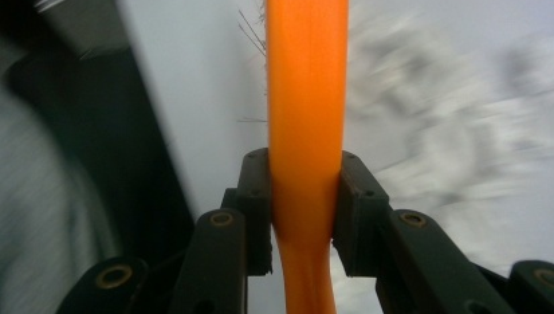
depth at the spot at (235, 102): 233 mm
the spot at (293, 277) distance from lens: 96 mm
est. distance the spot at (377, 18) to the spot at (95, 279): 248 mm
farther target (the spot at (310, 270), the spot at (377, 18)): the spot at (377, 18)
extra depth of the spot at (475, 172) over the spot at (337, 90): 121 mm
